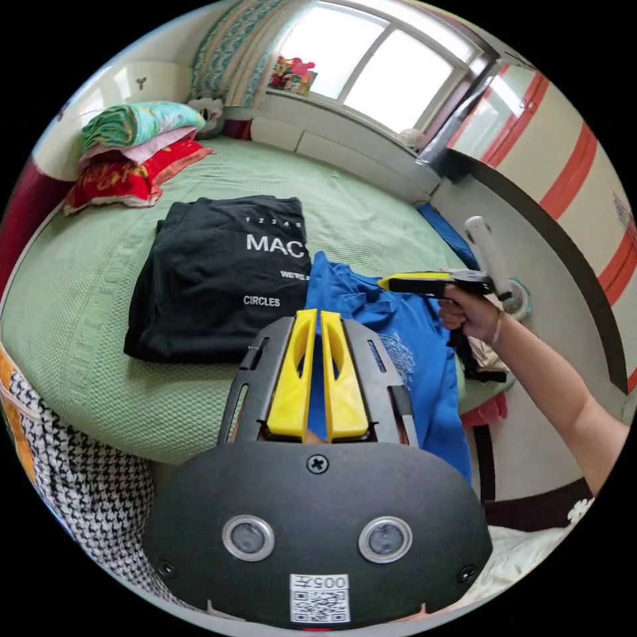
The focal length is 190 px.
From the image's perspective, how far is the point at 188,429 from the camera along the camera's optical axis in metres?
0.185

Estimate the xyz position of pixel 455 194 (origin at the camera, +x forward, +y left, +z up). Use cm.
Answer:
(117.4, -120.5, 116.0)

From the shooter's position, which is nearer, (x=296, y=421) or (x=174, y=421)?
(x=296, y=421)

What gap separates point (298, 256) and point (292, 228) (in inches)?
2.83

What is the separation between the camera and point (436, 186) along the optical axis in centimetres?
131.7

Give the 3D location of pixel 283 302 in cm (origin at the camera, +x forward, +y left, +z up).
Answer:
(29.7, 6.2, 3.4)

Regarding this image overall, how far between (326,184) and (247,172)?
1.314 feet

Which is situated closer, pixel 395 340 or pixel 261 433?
pixel 261 433

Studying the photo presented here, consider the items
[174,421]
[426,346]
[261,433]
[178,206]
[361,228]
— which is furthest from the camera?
[361,228]

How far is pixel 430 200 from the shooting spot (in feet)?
4.760

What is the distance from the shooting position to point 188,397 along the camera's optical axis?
0.199 m

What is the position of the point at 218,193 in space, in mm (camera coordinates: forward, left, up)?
(435, 313, 395)

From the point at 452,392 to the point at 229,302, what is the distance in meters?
0.497

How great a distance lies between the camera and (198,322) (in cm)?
22.2

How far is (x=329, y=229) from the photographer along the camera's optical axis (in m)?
0.510

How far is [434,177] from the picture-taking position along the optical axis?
1.237 metres

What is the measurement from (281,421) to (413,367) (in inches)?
14.01

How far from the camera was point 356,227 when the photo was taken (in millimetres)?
594

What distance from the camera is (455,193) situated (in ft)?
3.853

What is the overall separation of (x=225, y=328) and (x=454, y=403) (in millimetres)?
484

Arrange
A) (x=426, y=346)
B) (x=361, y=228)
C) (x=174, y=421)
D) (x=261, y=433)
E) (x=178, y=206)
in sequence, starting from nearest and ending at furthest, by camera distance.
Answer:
(x=261, y=433), (x=174, y=421), (x=178, y=206), (x=426, y=346), (x=361, y=228)

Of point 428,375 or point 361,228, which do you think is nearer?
point 428,375

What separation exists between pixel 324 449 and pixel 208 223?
37.9 cm
